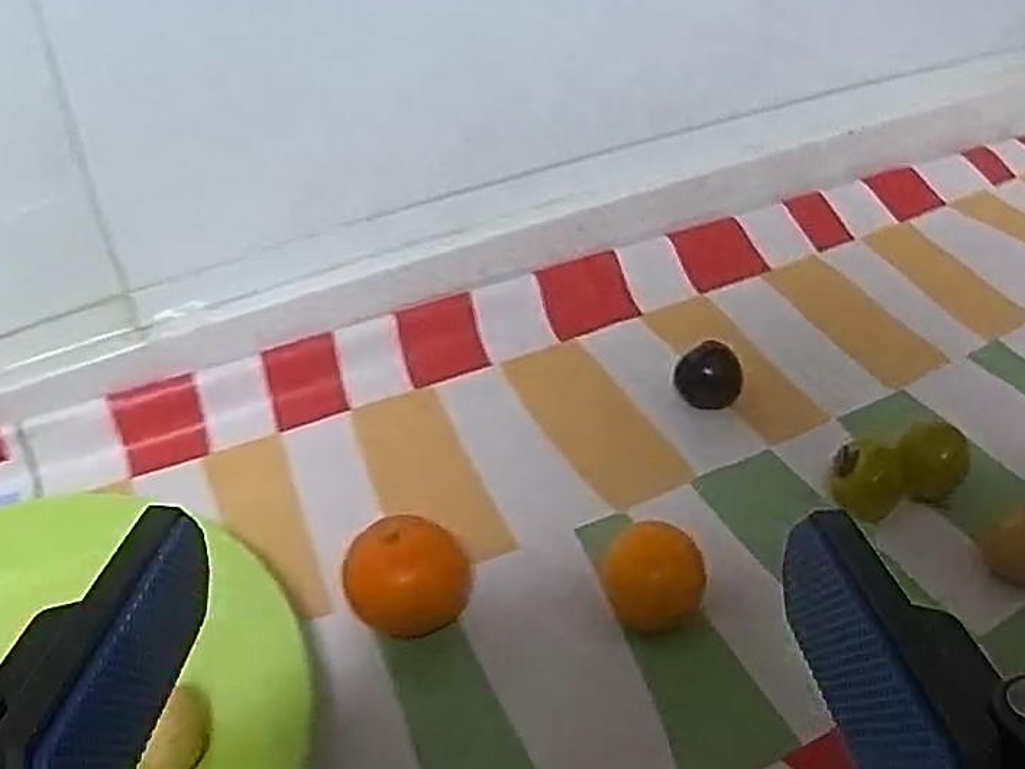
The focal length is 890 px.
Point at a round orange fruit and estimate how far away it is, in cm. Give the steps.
Pixel: (404, 565)
Endpoints: (375, 523), (436, 630)
Size in pixels = sqrt((436 - 375)^2 + (630 - 523)^2) = 123 px
True size ≈ 3.9 cm
Depth = focal length * true size / size in pixels = 890 * 3.9 / 123 = 28.2 cm
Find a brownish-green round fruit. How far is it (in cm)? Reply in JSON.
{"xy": [935, 454], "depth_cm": 28.4}
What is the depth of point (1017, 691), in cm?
7.0
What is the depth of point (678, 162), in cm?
45.0
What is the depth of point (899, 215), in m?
0.47
